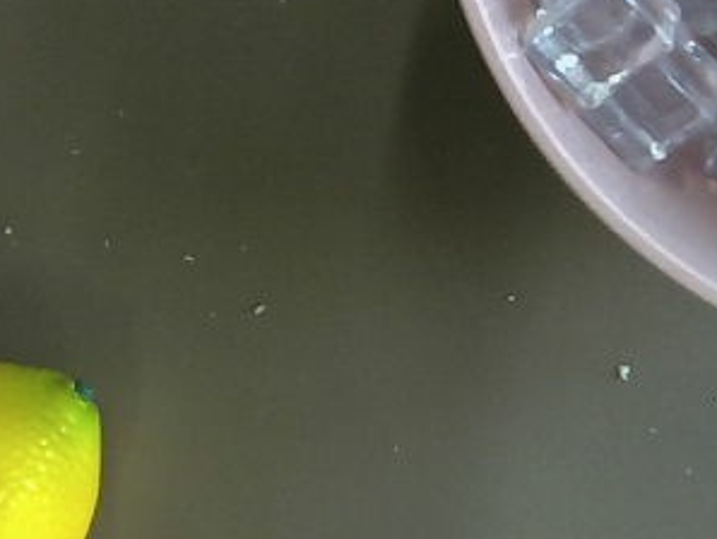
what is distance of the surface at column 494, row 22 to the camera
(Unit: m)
I'd say 0.196 m.

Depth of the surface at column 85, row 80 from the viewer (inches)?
Maybe 12.3 in.

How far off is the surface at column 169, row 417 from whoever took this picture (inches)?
The depth is 12.7 in.

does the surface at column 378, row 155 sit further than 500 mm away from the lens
nope

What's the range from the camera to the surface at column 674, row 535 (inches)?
Depth: 11.9 in.

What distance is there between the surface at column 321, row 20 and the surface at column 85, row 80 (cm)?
My estimate is 6.9 cm.

